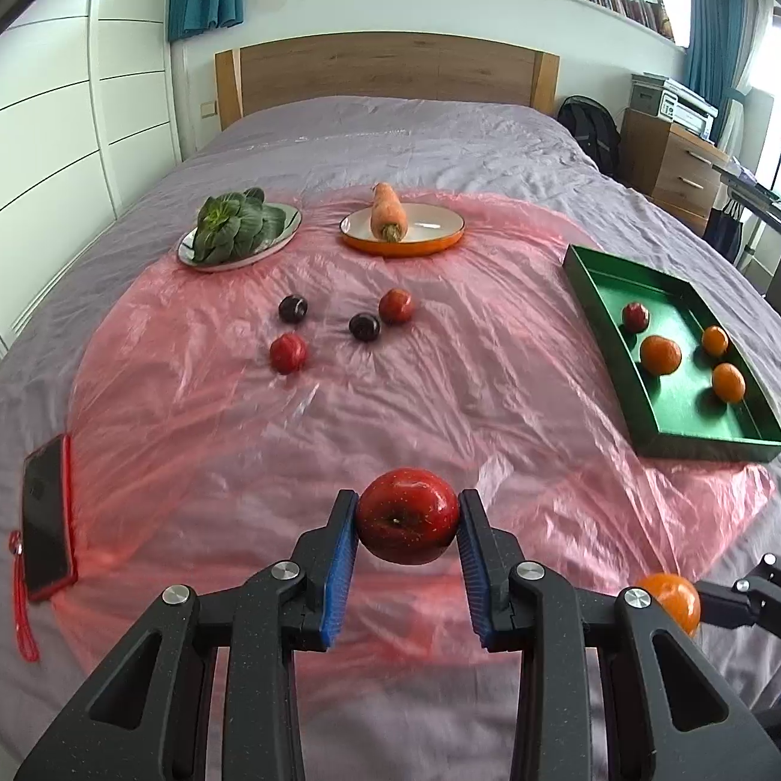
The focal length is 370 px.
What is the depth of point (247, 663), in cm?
5.0
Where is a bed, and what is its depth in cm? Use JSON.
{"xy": [404, 139], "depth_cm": 88.4}
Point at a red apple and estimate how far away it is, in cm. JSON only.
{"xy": [406, 523], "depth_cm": 9.9}
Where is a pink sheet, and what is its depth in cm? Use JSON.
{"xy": [404, 398], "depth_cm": 27.9}
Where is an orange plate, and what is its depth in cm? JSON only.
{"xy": [438, 232], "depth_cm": 46.8}
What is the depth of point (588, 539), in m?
0.205
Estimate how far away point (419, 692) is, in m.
0.154
